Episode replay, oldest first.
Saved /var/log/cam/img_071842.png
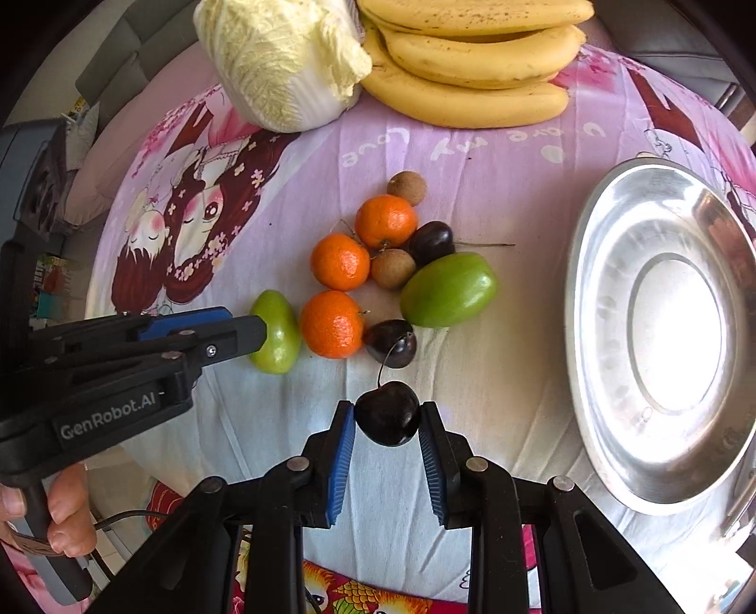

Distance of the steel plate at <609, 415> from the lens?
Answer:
13.1 cm.
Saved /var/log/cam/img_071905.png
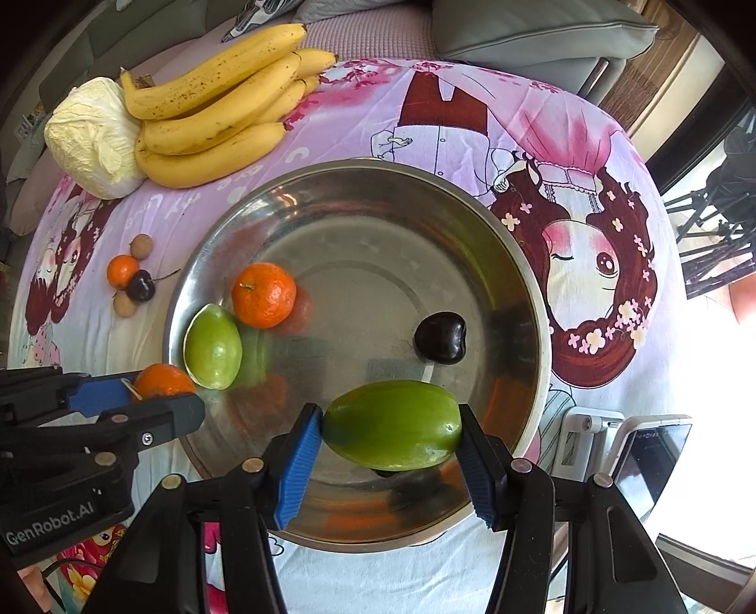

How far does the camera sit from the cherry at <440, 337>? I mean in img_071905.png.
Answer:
15.3 cm.
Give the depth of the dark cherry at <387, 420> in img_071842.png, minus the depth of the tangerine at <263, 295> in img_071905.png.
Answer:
-3.8 cm.
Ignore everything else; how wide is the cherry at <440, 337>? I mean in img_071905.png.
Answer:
3.0 cm.
